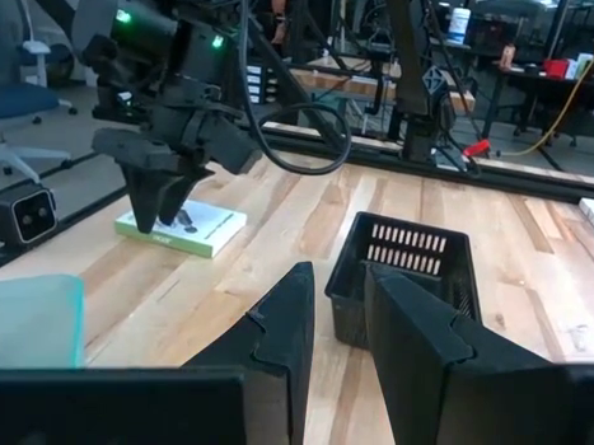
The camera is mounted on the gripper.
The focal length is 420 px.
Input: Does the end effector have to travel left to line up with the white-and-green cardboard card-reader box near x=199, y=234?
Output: Yep.
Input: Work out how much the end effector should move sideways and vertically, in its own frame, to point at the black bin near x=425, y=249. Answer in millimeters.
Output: 107 millimeters to the right, 128 millimeters down.
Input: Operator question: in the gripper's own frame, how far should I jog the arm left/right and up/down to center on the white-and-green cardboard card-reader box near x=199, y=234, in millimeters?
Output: 125 millimeters to the left, 117 millimeters down.
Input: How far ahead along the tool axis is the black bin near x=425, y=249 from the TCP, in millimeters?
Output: 285 millimeters.
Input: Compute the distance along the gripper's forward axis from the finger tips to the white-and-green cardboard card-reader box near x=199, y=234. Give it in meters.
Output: 0.298 meters.
